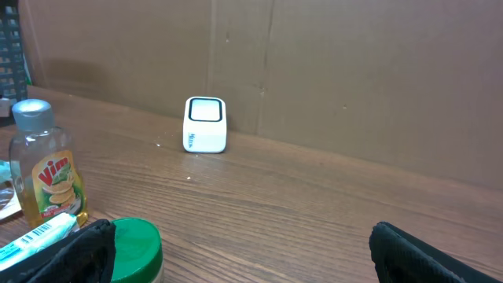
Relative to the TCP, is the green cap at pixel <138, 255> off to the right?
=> nope
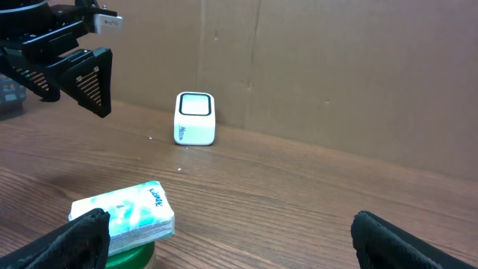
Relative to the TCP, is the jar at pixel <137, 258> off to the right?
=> nope
